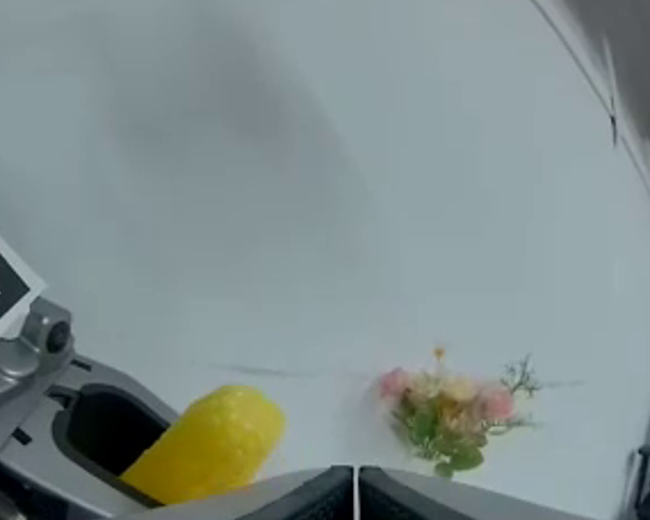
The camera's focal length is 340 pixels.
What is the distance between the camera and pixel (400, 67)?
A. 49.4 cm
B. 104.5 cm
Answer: A. 49.4 cm
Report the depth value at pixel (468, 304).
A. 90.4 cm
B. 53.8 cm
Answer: B. 53.8 cm
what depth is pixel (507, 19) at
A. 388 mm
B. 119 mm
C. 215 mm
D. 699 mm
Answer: D. 699 mm
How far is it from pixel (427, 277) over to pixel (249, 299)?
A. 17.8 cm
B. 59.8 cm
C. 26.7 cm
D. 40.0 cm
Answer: C. 26.7 cm
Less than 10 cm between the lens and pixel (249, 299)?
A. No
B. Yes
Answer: A. No
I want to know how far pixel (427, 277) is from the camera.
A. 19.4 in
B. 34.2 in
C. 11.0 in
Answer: A. 19.4 in
